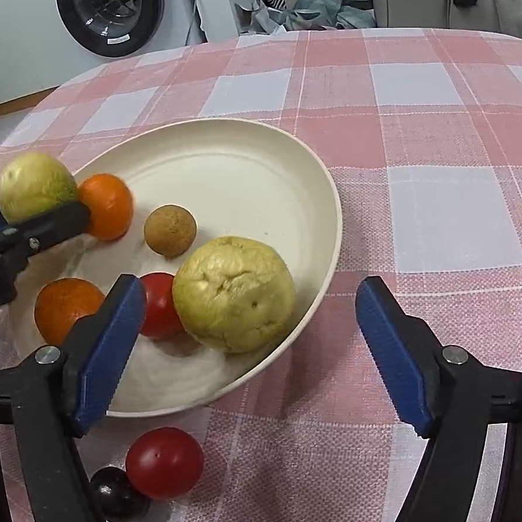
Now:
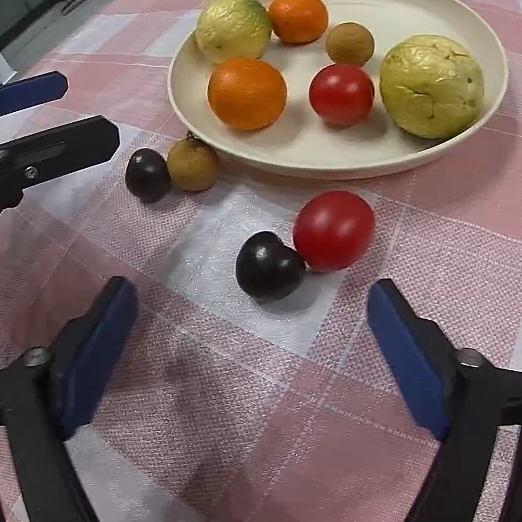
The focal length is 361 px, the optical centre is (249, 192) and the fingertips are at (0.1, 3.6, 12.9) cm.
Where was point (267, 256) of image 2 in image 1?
[111, 492]
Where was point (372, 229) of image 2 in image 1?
[203, 455]
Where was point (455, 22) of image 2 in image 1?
[289, 160]
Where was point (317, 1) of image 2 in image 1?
[123, 187]
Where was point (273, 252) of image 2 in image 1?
[115, 488]
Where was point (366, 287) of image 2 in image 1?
[212, 502]
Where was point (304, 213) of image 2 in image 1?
[131, 454]
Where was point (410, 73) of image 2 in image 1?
[199, 301]
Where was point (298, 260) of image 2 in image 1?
[139, 494]
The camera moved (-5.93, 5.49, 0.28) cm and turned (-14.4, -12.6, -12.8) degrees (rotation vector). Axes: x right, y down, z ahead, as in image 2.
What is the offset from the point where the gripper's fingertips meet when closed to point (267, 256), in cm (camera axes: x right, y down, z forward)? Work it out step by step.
Match in image 1: (111, 492)
Lens distortion: too large to triangulate
Depth: about 13.0 cm
Right of the camera = (x - centre x) * depth / focal length = (267 - 249) * 13.0 / 361 = 0.6 cm
Down from the camera = (y - centre y) * depth / focal length = (256 - 192) * 13.0 / 361 = 2.3 cm
From the fingertips = (right, down, depth) - fingertips = (0.6, 2.3, 13.0) - (0.1, 3.6, 12.9) = (0.5, -1.3, 0.1) cm
Is that point where the fingertips would close? maybe
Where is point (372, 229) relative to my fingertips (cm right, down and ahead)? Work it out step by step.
Match in image 1: (203, 455)
Lens distortion: too large to triangulate
Depth: about 13.1 cm
Right of the camera: about 4.7 cm
Down from the camera: about 1.4 cm
From the fingertips = (right, down, depth) - fingertips = (4.7, 1.4, 13.1) - (0.1, 3.6, 12.9) = (4.6, -2.2, 0.2) cm
Is that point where the fingertips would close? no
